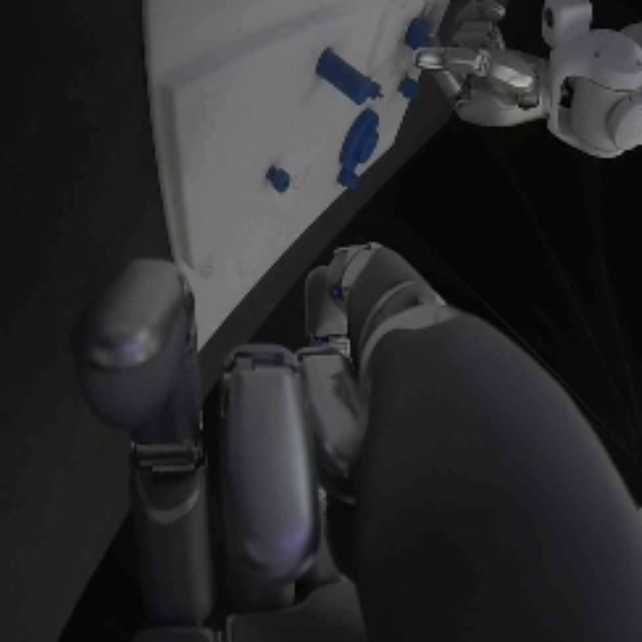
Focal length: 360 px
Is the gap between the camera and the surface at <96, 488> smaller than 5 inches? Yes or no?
No

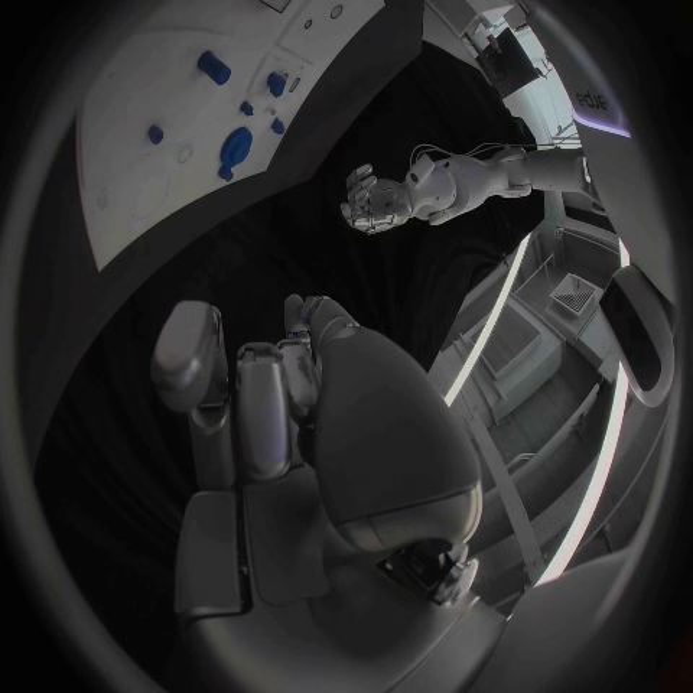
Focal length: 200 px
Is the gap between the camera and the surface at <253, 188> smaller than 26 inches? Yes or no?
Yes

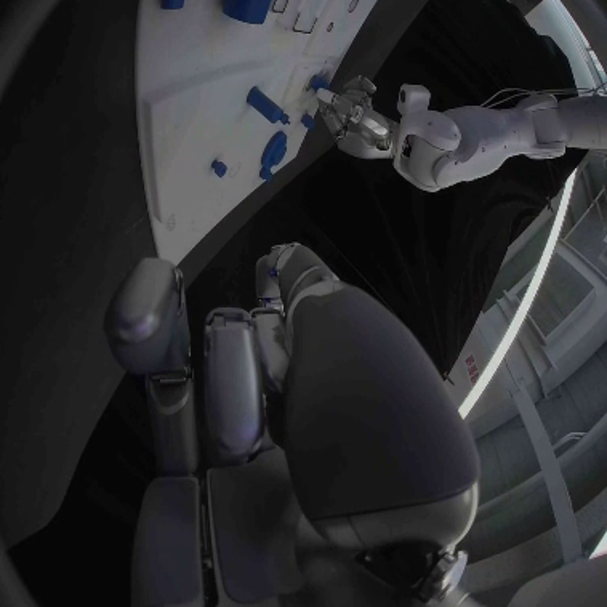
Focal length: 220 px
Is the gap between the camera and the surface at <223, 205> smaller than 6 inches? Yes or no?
No

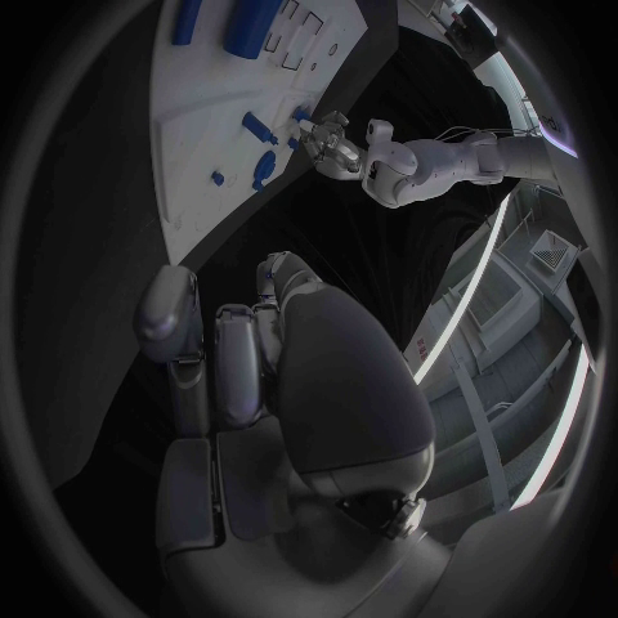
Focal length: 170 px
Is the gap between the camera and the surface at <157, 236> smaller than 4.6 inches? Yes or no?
No

